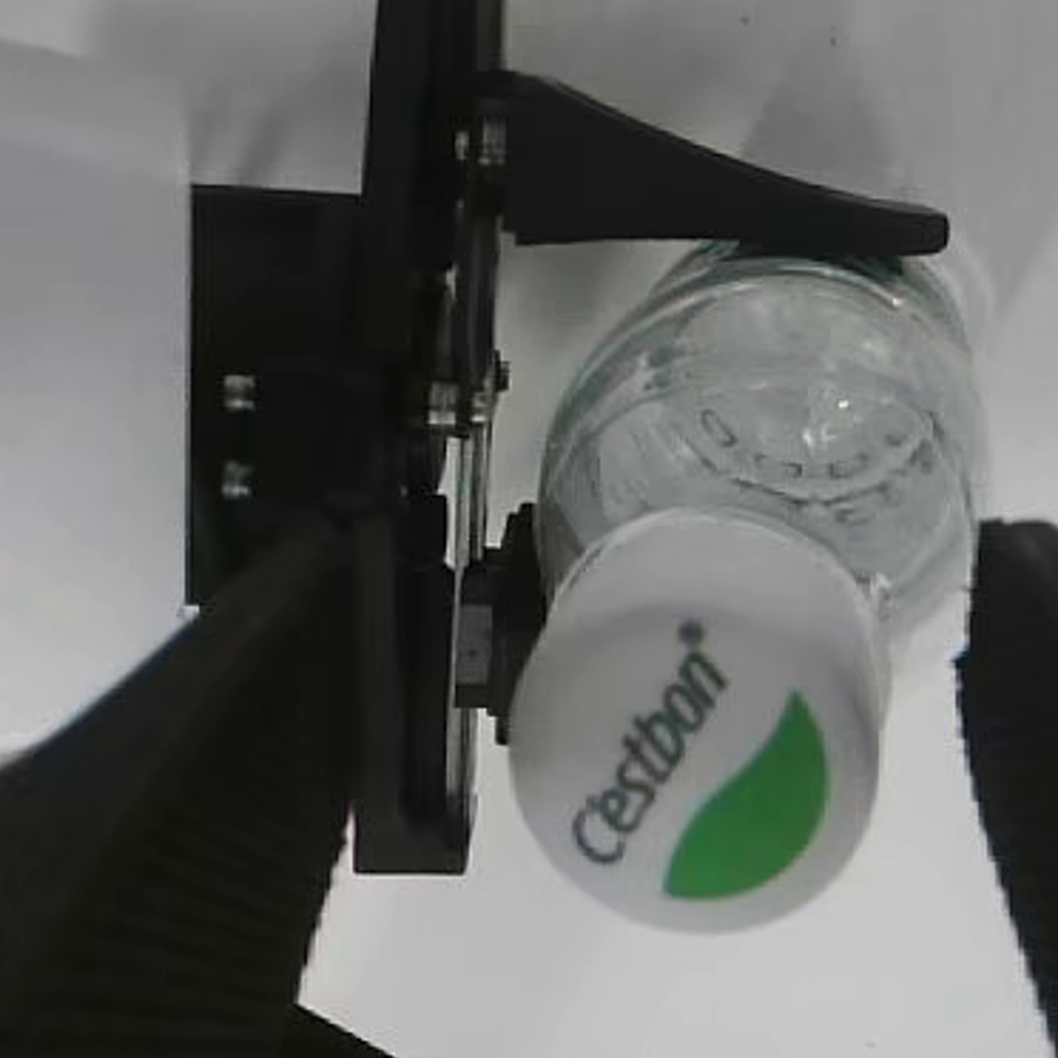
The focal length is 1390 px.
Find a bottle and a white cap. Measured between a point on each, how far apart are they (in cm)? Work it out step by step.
Bottle: at (763, 482), depth ≈ 16.2 cm
White cap: at (701, 703), depth ≈ 11.3 cm
Offset across the image ≈ 1.5 cm
Depth offset = 16.2 - 11.3 = 4.9 cm
Distance = sqrt(offset across the image^2 + depth offset^2) = sqrt(1.5^2 + 4.9^2) = 5.1 cm
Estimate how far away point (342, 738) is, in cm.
11.6
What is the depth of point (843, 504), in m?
0.164
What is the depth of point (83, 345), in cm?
13.7
